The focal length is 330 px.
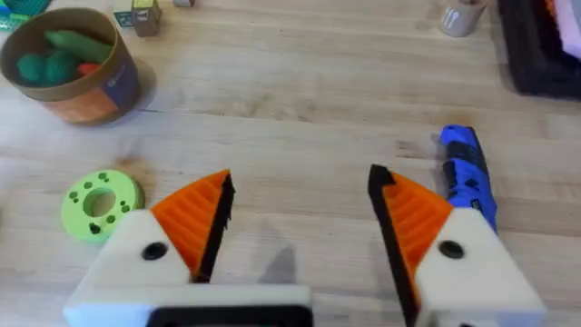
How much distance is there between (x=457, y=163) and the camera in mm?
424

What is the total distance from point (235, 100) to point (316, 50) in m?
0.16

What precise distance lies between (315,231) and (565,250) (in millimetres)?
307

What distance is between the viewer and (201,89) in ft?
1.66

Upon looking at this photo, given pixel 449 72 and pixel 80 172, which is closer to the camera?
pixel 80 172

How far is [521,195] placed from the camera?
437mm

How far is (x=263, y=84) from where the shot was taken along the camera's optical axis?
0.51 meters

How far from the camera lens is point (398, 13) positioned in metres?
0.58

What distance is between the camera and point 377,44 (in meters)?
0.55

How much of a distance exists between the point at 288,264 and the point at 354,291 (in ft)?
0.27

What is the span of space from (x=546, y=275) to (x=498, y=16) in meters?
0.44

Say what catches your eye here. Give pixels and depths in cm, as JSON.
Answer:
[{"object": "lime green disc", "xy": [101, 202], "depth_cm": 42.2}, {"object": "blue screwdriver", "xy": [465, 173], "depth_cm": 41.4}, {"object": "orange bucket", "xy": [68, 64], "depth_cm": 40.5}]

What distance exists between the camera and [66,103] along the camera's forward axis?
1.313 ft

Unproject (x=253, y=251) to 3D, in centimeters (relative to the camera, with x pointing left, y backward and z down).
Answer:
(4.9, -40.0, 11.1)

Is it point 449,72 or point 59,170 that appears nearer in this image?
point 59,170

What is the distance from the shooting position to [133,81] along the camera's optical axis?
0.47 m

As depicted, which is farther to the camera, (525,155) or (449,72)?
(449,72)

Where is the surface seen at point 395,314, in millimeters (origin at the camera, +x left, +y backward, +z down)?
(-113, -372, 175)
